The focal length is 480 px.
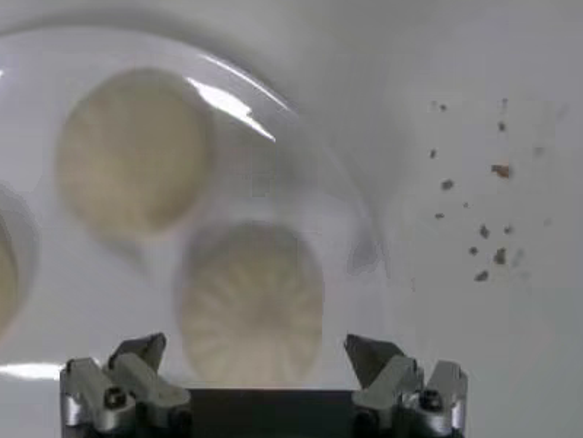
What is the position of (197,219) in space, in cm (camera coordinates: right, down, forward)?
(-5.5, 0.0, 27.1)

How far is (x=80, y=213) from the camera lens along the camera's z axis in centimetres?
25.3

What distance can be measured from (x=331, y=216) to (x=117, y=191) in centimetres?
12.4

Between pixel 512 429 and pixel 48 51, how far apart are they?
14.36 inches

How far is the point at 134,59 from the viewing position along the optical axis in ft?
0.811

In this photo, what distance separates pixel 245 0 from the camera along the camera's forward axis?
0.283 metres

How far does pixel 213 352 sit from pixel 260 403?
11.8 centimetres

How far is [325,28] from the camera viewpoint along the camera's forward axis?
297 millimetres

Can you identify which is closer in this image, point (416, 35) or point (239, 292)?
point (239, 292)

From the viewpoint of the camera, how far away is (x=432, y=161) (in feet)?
1.036

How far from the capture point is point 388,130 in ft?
1.010

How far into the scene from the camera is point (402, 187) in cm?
31.0

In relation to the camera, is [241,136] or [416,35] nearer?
[241,136]

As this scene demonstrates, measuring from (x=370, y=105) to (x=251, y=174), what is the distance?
0.292 feet

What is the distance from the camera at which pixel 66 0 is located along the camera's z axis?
256 millimetres

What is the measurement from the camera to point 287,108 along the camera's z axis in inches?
10.54

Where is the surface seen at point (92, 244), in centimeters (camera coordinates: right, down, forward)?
(-11.1, 1.4, 25.5)

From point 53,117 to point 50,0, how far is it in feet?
0.223

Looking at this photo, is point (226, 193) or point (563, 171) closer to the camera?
point (226, 193)

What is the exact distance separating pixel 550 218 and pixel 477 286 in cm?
6.9

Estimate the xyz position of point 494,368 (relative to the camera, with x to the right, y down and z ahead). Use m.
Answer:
(0.132, 0.098, 0.328)
